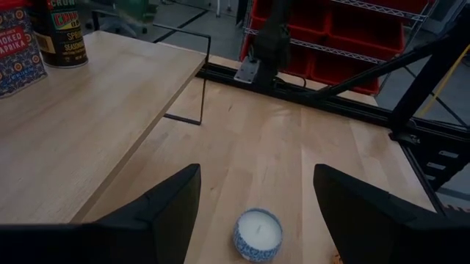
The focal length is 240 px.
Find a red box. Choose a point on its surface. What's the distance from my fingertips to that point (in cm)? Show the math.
Where the fingertips would meet: at (258, 175), depth ≈ 11.0 cm
Red box: at (366, 33), depth ≈ 183.2 cm
Forward = object depth - fingertip depth = 183.2 - 11.0 = 172.2 cm
Right of the fingertips ≈ 99.5 cm
Down from the fingertips ≈ -80.4 cm
Distance = √(forward² + right² + down²) = √(172.2² + 99.5² + (-80.4)²) = 214.5 cm
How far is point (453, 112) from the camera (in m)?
2.68
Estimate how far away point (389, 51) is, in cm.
172.5
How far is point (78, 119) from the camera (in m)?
0.22
